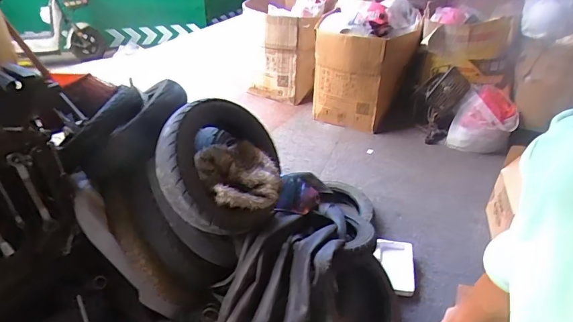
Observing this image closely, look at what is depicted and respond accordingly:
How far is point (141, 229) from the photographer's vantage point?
42.49 inches

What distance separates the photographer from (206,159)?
3.563 ft

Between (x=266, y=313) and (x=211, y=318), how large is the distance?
23.4 cm

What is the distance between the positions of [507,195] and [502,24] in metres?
1.068

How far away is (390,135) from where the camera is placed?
2478mm

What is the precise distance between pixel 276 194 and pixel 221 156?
183 millimetres

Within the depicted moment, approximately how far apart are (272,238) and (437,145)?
4.839 feet

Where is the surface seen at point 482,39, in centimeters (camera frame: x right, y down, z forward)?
(108.1, -67.1, 219.5)

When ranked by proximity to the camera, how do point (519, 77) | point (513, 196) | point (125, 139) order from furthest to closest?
point (519, 77) → point (513, 196) → point (125, 139)

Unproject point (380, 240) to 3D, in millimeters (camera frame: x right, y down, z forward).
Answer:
(394, 334, 1675)

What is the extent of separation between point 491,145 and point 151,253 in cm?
198.0

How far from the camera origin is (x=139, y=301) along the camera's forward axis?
1214 mm

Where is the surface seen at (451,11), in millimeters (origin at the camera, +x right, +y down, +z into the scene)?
(993, -897, 2393)

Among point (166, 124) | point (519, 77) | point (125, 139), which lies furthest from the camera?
point (519, 77)

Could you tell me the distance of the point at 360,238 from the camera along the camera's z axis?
122.5cm

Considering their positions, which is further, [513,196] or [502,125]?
[502,125]

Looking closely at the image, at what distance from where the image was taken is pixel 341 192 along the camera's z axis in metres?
1.781

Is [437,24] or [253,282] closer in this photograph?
[253,282]

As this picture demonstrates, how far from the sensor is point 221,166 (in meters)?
1.096

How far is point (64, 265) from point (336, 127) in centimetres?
169.6

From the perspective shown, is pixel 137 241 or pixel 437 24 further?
pixel 437 24

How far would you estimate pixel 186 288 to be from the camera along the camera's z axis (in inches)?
44.82

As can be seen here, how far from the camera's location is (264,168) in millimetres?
1115
